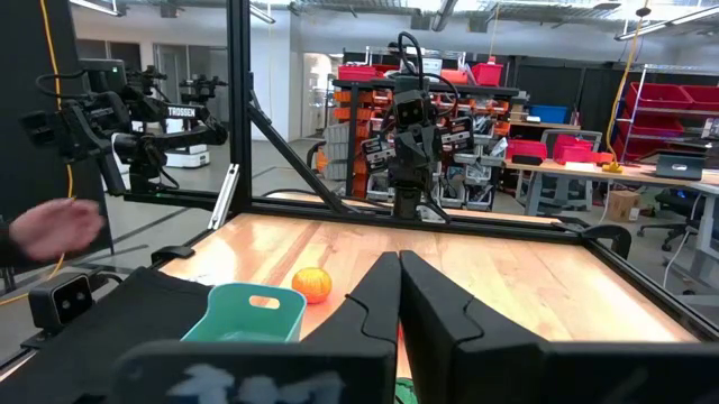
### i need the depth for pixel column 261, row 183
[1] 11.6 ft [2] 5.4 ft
1

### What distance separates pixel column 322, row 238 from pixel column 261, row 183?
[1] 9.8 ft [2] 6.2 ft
1

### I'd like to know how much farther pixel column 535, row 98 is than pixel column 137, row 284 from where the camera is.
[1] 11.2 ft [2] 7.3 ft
1

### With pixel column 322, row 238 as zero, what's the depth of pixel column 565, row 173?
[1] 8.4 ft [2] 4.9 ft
2

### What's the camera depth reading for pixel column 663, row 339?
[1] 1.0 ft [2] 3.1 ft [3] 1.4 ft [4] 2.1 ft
3

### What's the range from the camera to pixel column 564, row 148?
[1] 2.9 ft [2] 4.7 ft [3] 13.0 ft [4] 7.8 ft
4

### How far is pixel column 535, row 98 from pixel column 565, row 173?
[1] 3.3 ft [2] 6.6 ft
2

